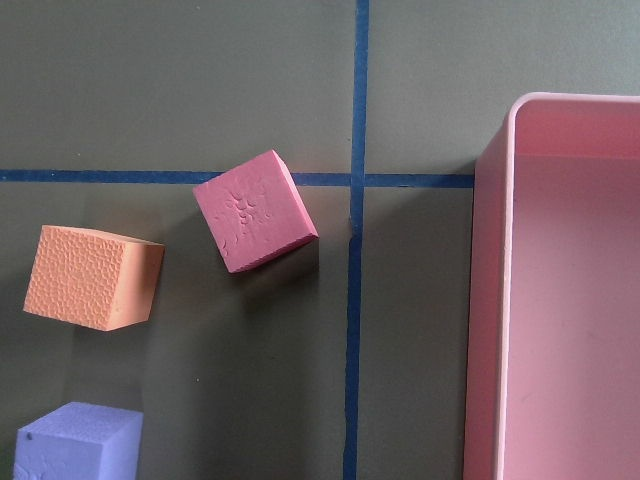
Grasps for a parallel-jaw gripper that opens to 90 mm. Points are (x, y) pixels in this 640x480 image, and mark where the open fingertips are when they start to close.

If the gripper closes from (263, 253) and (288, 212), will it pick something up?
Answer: No

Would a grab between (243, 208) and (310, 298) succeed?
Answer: No

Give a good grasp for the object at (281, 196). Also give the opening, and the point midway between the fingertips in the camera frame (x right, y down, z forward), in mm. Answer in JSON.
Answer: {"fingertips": [[210, 239], [312, 190]], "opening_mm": 82, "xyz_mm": [-43, -17, 331]}

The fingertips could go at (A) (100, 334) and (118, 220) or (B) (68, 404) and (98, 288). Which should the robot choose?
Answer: A

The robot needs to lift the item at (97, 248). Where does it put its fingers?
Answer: [[85, 331], [112, 219]]

